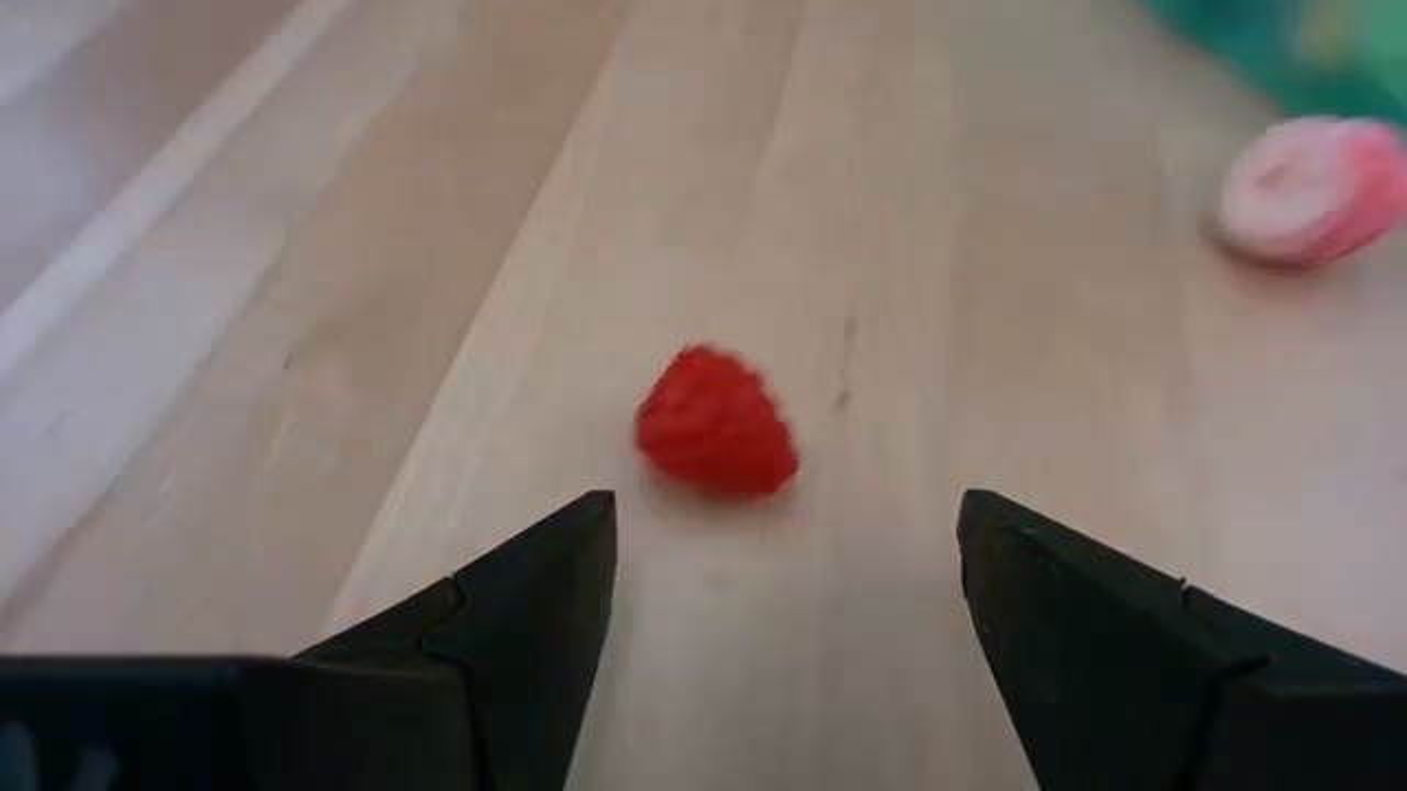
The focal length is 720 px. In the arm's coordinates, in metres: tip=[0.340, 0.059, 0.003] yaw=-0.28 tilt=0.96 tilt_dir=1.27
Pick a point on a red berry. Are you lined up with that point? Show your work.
Red berry: at (715, 418)
Going straight down, the gripper lands at: (768, 558)
Error right in the image: about -0.009 m
Error up in the image: about 0.017 m
Image right, in the arm's axes = (cos(yaw), sin(yaw)) = (cos(-0.28), sin(-0.28)) = (0.961, -0.276)
Image up, in the arm's axes = (-sin(yaw), cos(yaw)) = (0.276, 0.961)
Move = error right * image right + error up * image up = -0.009 * (0.961, -0.276) + 0.017 * (0.276, 0.961) = (-0.004, 0.019) m
New position = tip + move = (0.340, 0.059) + (-0.004, 0.019) = (0.336, 0.078) m
Length of the move = sqrt((-0.004)^2 + 0.019^2) = 0.019 m
Lined up (within 0.02 m)? 0.019 < 0.02, so yes
